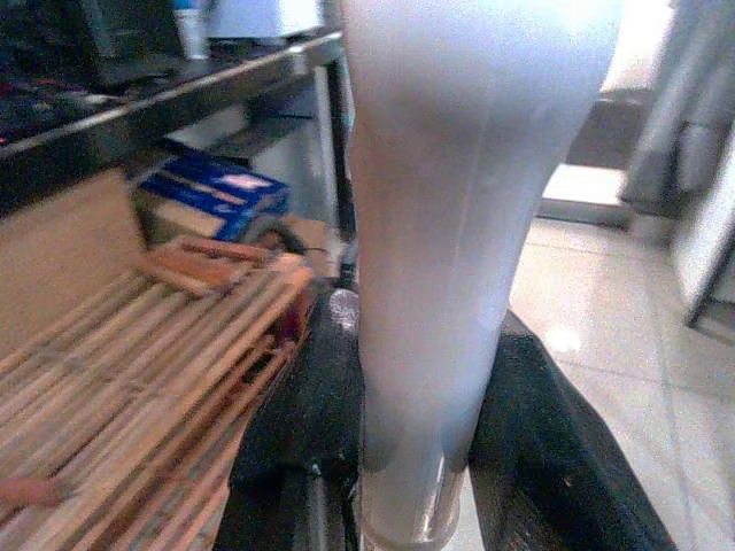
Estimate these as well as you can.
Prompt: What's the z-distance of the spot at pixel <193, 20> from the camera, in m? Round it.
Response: 0.93

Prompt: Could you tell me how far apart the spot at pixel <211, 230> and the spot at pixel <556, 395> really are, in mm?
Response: 874

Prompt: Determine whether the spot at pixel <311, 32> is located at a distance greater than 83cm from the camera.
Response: yes

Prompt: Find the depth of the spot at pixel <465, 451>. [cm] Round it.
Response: 8

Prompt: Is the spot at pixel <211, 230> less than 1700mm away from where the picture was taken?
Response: yes

